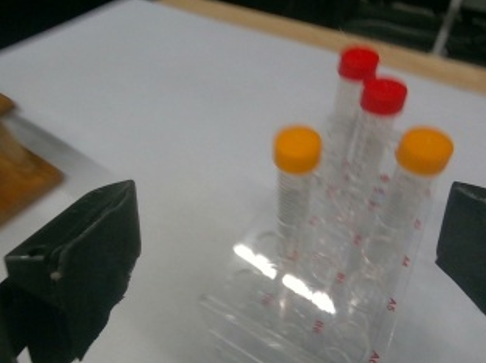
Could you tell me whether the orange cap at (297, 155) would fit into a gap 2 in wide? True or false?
true

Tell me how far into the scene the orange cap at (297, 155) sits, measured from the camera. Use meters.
0.14 m

